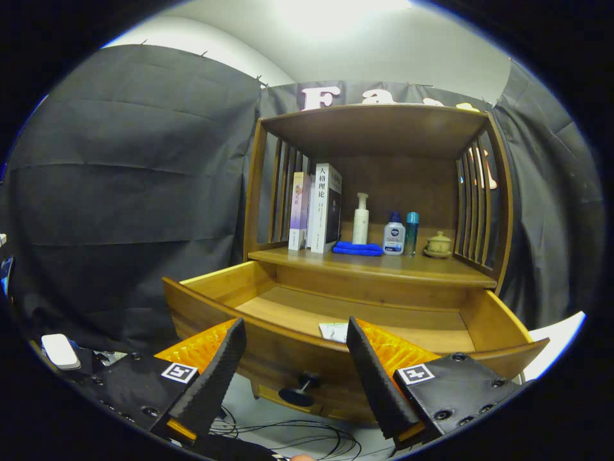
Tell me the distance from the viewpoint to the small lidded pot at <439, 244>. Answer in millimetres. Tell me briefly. Approximately 515 mm.
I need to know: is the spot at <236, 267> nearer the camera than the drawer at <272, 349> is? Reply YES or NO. NO
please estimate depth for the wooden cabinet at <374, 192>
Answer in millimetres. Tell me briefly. Close to 691 mm.
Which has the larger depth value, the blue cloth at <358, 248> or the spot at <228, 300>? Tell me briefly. The farther one is the blue cloth at <358, 248>.
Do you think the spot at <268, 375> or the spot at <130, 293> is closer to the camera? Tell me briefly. It looks like the spot at <268, 375> is nearer.
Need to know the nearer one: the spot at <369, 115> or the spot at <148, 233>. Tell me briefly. Looks like the spot at <369, 115>.
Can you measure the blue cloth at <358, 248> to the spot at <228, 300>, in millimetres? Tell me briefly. About 356 mm apart.
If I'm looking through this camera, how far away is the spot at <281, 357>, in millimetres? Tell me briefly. Somewhere near 177 mm.
